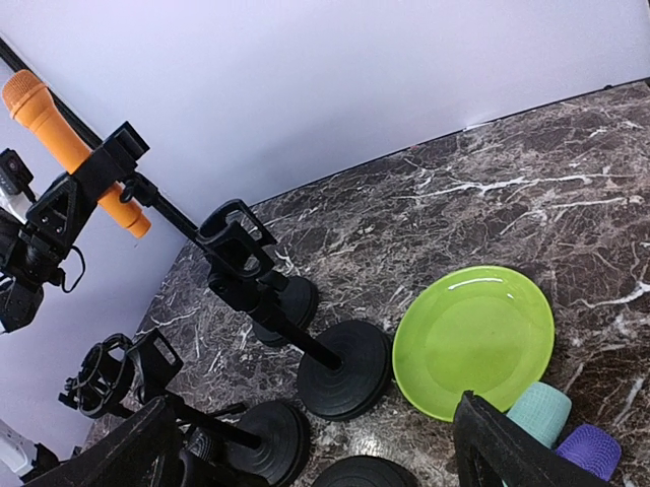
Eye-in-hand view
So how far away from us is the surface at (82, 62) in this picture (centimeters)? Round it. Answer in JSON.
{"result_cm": 62}
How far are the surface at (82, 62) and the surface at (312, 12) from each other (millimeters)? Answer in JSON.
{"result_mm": 580}
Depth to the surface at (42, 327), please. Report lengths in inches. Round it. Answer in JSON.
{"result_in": 26}
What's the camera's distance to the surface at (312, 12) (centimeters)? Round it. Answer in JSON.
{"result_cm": 44}
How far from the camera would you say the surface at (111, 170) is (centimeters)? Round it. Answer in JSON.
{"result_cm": 30}
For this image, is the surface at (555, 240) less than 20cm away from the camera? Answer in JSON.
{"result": false}
